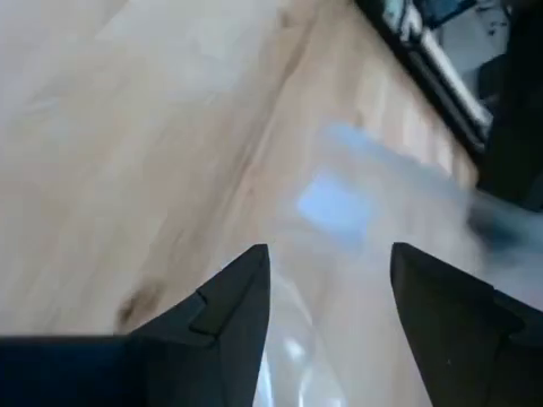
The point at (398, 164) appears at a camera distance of 43.2 cm.
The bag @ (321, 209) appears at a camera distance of 31.4 cm.
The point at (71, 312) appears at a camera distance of 17.5 cm.
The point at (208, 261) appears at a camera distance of 22.9 cm.
